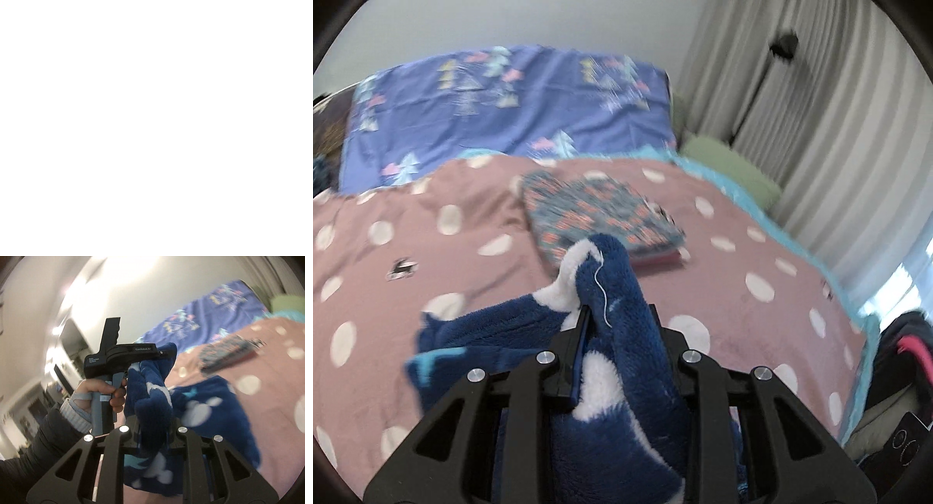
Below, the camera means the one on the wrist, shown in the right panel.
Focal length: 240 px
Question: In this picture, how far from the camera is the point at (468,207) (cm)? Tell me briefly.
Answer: The point at (468,207) sits 45.0 cm from the camera.

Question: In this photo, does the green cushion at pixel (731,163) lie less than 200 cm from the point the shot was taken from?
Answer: yes

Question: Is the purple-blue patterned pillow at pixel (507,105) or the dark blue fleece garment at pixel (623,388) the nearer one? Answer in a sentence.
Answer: Weighing the purple-blue patterned pillow at pixel (507,105) against the dark blue fleece garment at pixel (623,388) for camera distance, the nearer is the dark blue fleece garment.

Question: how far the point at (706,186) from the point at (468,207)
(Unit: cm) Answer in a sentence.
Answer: In the real scene, the point at (706,186) and the point at (468,207) are separated by 72.7 cm, point to point.

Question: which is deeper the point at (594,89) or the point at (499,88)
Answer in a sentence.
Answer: Of the point at (594,89) and the point at (499,88), the one sitting further away is the point at (594,89).

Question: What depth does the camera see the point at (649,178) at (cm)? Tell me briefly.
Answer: The point at (649,178) is at a depth of 69.7 cm.

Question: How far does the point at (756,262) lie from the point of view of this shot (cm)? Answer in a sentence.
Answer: The range from the camera to the point at (756,262) is 49.2 cm.

